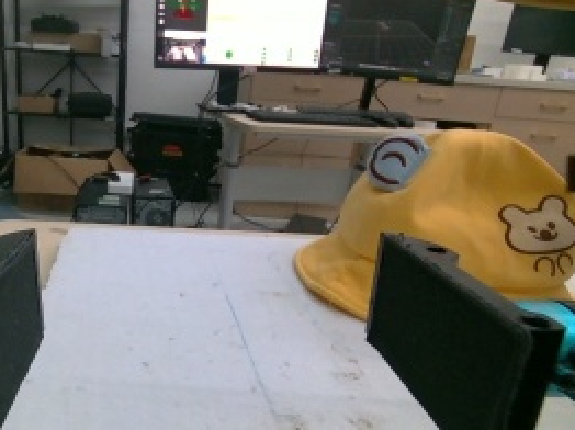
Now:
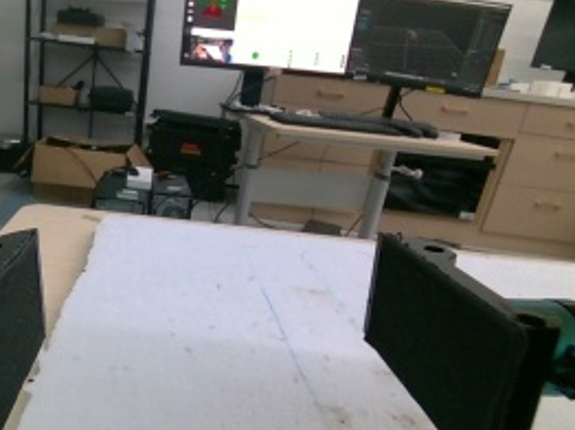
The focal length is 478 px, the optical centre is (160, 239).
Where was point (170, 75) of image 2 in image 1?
[146, 78]
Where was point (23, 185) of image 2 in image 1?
[6, 196]
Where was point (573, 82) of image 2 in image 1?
[544, 64]
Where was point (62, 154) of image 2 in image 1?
[44, 163]
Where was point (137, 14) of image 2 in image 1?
[111, 18]
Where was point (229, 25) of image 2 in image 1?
[201, 25]
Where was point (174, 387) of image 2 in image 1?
[128, 404]
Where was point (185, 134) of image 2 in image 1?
[166, 137]
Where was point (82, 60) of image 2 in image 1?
[59, 67]
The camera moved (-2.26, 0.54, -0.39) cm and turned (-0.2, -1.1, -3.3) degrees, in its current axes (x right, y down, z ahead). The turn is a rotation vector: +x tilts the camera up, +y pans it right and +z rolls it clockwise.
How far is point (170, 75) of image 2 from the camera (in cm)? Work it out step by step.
In image 1: (146, 78)
Lens distortion: small
Corrected for the turn = (146, 78) rotated by (0.2, 1.1, 3.3) degrees = (165, 76)
Parallax in x = 165 − 170 = -5 px, too small to triangulate
Depth by eye ≈ 316.2 cm
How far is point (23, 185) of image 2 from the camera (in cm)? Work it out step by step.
In image 1: (6, 196)
Lens distortion: small
Corrected for the turn = (6, 196) rotated by (0.2, 1.1, 3.3) degrees = (19, 186)
Parallax in x = 19 − 23 = -4 px, too small to triangulate
Depth by eye ≈ 287.5 cm
